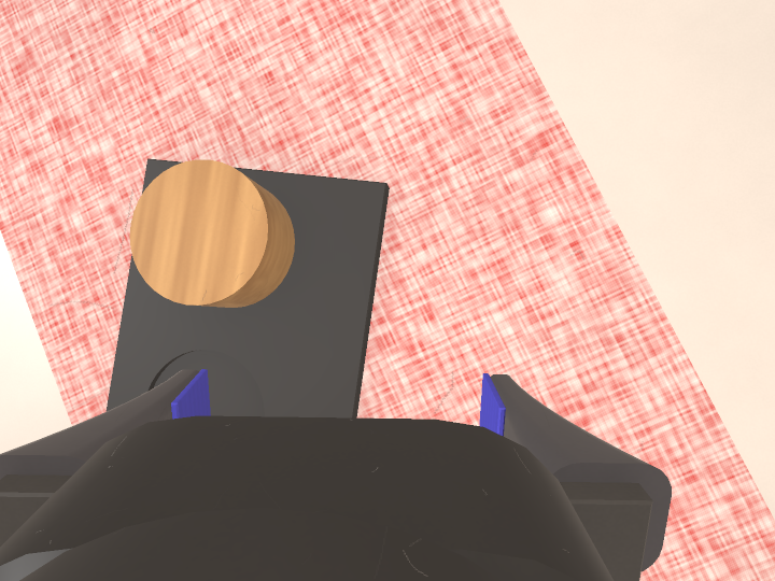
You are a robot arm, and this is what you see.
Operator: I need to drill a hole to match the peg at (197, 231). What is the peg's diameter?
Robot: approx. 5 cm
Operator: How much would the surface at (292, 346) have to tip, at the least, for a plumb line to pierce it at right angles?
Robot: approx. 0 degrees
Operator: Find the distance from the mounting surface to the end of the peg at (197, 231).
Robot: approx. 3 cm
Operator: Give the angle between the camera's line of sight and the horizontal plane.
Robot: approx. 81 degrees
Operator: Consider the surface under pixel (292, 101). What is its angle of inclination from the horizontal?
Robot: approx. 0 degrees
